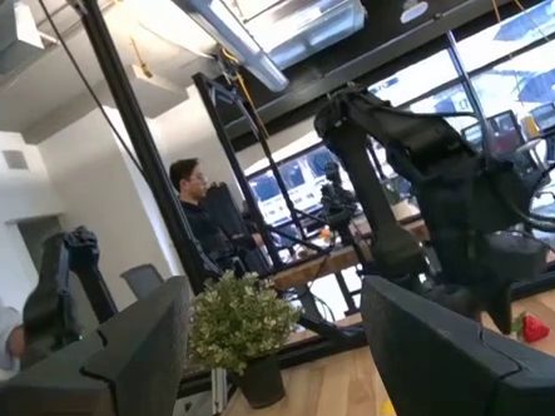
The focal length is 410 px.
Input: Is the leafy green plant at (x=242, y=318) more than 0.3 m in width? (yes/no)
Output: No.
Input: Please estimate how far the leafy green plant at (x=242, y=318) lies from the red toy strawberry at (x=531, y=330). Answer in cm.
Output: 39.2 cm.
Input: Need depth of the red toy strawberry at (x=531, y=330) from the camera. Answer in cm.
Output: 52.8 cm.
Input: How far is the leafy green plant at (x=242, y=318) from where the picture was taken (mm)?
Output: 627 mm.
